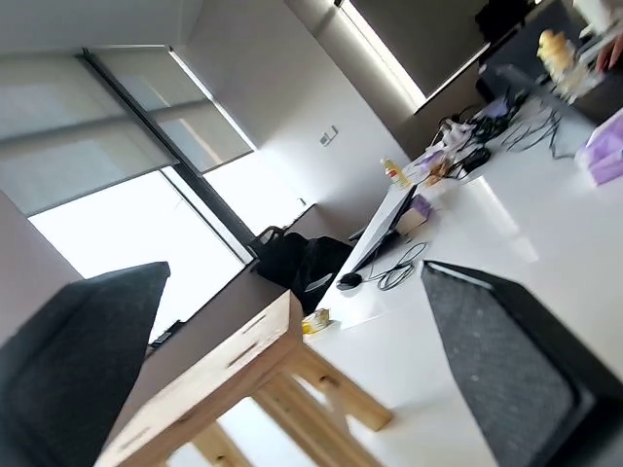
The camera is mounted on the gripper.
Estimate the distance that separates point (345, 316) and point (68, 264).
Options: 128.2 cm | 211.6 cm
128.2 cm
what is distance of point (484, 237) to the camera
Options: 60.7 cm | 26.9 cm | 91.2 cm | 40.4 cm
60.7 cm
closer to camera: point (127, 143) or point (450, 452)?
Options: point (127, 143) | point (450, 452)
point (450, 452)
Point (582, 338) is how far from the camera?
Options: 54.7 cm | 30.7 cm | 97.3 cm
30.7 cm
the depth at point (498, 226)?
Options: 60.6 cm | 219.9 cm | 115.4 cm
60.6 cm
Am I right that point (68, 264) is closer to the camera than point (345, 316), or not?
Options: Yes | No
No
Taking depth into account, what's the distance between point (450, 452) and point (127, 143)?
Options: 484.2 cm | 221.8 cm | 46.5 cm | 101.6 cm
221.8 cm
